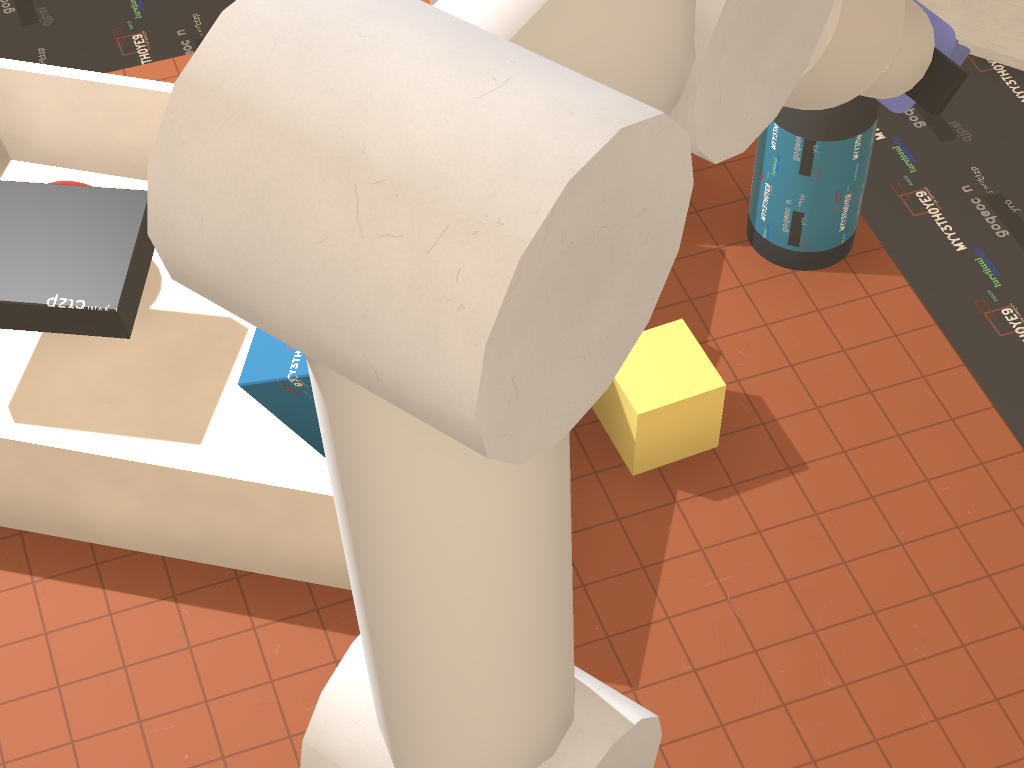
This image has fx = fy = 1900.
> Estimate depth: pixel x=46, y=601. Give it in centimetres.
Approximately 92.3 cm.
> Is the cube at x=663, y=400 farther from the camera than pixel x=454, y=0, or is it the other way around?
The cube at x=663, y=400.
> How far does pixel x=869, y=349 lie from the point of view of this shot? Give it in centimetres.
Approximately 103.1 cm.
